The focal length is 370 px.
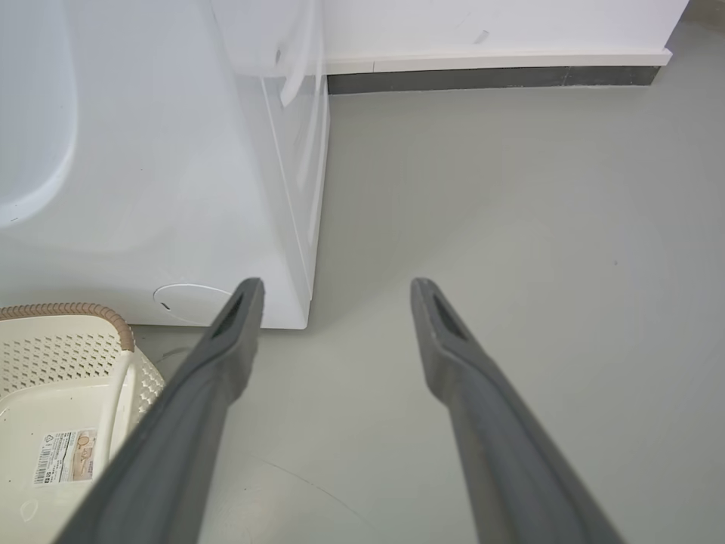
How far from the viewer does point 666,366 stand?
47.4 centimetres

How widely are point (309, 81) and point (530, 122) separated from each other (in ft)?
1.535

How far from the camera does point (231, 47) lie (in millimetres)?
197

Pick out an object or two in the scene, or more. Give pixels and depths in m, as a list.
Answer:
- basket [1,316]: 0.346 m
- dark skirting [491,76]: 0.791 m

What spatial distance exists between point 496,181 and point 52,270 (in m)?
0.650

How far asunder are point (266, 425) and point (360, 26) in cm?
73.5

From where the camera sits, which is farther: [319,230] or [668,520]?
[319,230]

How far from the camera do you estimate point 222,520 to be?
38.4cm

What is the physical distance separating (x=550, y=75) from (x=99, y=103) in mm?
855

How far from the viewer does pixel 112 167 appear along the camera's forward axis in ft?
0.800

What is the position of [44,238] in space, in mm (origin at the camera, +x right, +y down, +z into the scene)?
(-292, -31, 311)

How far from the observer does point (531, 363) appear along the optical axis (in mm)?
480

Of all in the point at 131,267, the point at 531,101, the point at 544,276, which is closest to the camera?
the point at 131,267

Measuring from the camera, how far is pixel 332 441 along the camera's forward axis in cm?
42.9

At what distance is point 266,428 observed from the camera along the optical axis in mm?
437

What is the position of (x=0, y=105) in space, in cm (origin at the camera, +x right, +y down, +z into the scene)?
(-25.0, -11.5, 22.5)

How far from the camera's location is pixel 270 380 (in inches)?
18.40

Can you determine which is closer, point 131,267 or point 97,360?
point 131,267
